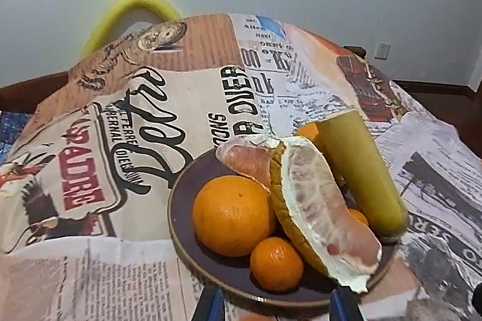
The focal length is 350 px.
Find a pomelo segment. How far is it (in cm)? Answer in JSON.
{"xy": [335, 244], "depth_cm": 22.5}
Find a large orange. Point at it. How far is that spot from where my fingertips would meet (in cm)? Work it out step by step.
Where the fingertips would meet: at (279, 299), depth: about 13.1 cm
Large orange: at (233, 213), depth: about 23.5 cm
Ahead = object depth - fingertip depth = 23.5 - 13.1 = 10.4 cm
Right of the fingertips: about -3.2 cm
Down from the fingertips: about -3.2 cm
Straight-line distance = sqrt(ahead^2 + right^2 + down^2) = sqrt(10.4^2 + (-3.2)^2 + (-3.2)^2) = 11.3 cm
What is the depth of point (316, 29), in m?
1.512
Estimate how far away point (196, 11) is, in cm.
126.0
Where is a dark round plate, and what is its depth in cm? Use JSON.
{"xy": [229, 274], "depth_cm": 24.2}
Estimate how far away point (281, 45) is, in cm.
60.3
